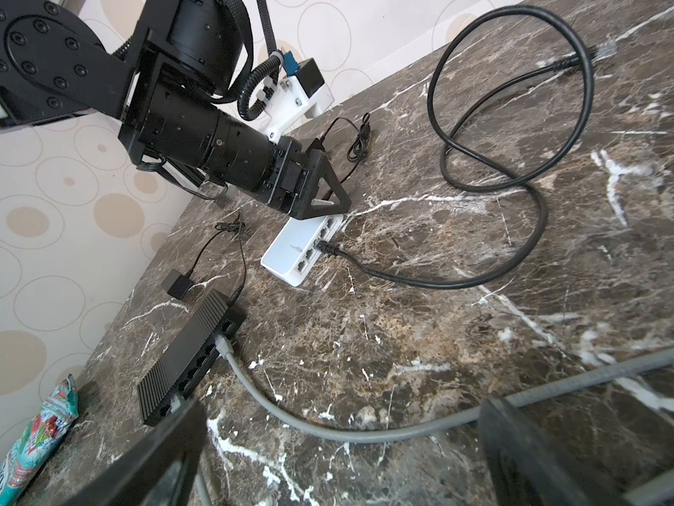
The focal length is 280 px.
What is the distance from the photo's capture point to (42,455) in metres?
0.430

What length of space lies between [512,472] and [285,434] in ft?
0.647

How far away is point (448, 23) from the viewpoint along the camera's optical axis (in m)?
0.468

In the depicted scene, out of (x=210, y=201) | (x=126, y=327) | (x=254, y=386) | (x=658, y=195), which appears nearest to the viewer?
(x=658, y=195)

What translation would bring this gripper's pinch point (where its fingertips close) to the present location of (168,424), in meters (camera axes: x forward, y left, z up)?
(-0.015, 0.048, 0.006)

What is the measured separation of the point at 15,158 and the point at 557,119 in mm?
916

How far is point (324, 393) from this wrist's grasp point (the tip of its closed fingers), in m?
0.150

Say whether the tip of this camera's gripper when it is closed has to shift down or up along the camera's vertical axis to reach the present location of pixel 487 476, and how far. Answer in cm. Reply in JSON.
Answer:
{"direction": "down", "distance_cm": 6.3}

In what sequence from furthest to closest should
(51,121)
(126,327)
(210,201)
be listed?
(210,201) → (126,327) → (51,121)

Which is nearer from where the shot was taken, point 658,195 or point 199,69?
point 658,195

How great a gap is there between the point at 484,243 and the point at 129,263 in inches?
31.70

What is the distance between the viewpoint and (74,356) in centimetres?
61.2

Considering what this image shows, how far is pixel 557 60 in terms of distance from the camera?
0.941 feet

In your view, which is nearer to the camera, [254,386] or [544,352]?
[544,352]

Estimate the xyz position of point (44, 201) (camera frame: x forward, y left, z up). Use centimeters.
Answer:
(61.5, 61.4, 10.1)

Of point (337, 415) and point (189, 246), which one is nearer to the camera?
point (337, 415)

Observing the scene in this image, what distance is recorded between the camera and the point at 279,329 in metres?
0.307

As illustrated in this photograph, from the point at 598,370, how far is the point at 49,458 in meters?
0.687

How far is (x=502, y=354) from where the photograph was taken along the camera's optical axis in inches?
6.93

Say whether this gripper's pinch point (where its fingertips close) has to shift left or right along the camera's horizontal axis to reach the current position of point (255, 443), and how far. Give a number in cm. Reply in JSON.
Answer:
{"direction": "left", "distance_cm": 7.0}

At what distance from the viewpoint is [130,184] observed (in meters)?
0.752

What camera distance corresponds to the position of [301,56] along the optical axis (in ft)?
1.852

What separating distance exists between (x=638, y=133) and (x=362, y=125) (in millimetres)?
313

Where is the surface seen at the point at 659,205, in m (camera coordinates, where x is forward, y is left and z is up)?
(0.169, -0.201, 0.028)

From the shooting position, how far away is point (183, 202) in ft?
2.807

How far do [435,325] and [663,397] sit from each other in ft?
0.375

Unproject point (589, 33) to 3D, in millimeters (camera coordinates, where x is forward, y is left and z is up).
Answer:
(283, -261, 212)
